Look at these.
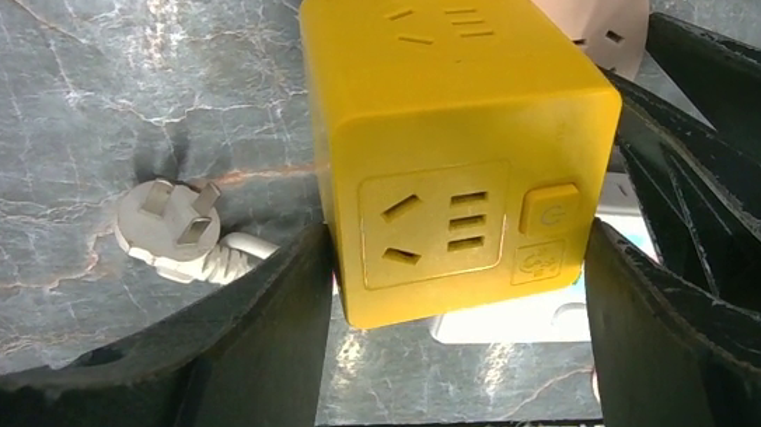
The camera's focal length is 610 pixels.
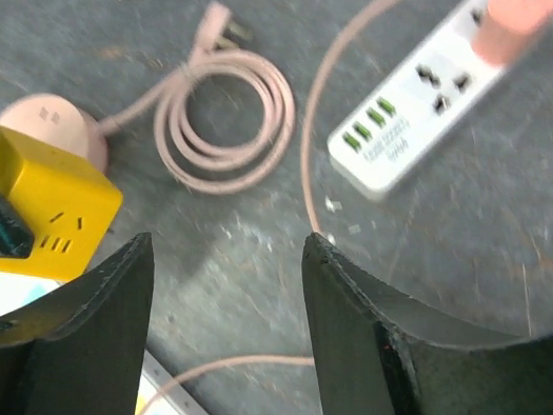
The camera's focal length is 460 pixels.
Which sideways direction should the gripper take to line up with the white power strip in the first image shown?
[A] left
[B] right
[B] right
